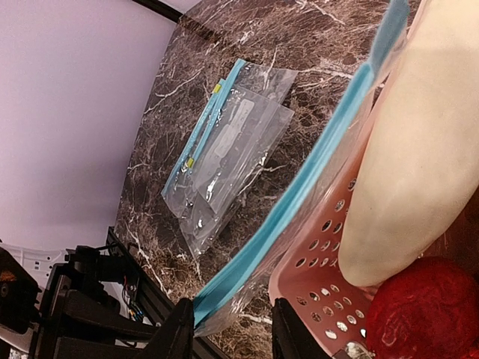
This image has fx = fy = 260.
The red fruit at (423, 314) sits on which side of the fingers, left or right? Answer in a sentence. Measured against the claw, the red fruit at (423, 314) lies right.
